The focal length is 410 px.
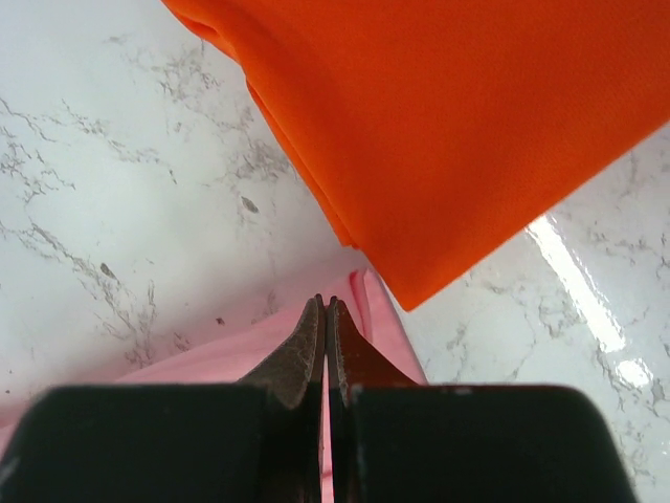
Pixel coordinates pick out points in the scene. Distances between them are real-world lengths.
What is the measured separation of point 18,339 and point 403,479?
1.361ft

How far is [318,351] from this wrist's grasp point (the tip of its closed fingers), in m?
0.052

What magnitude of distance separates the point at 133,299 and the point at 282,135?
0.606ft

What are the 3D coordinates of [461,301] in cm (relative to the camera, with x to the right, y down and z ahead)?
(6.7, 2.5, 21.2)

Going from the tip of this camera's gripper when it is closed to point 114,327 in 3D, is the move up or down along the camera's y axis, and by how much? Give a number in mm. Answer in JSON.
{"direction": "down", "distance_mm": 35}

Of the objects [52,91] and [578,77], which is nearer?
[578,77]

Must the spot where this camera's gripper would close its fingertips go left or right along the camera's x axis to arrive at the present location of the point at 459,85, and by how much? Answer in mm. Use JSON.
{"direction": "right", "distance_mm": 46}

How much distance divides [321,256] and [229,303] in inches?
2.85

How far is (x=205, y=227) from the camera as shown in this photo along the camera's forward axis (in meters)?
0.253

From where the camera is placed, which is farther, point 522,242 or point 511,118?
point 522,242

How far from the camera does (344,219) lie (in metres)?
0.171

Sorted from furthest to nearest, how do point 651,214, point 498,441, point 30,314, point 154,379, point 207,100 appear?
1. point 30,314
2. point 154,379
3. point 207,100
4. point 651,214
5. point 498,441

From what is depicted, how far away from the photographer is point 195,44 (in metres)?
0.227

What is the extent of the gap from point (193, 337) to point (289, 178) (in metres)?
0.131

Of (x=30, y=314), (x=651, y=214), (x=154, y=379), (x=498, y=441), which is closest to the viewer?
(x=498, y=441)

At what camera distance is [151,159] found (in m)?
0.255

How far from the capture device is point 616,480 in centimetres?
2.9

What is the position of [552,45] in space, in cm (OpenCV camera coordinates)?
(6.9, -6.5, 12.8)

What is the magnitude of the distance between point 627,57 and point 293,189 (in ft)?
0.509

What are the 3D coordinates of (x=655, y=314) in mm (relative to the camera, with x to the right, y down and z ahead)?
(147, 29, 185)

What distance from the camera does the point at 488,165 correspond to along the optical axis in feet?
0.476

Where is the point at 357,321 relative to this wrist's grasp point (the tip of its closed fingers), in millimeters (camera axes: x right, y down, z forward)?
(16, 18, 83)

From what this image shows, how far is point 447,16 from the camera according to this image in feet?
0.452

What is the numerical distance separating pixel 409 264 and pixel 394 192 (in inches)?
1.23

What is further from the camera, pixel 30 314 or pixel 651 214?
pixel 30 314

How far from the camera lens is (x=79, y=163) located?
0.275 metres

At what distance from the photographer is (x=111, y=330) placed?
301 millimetres
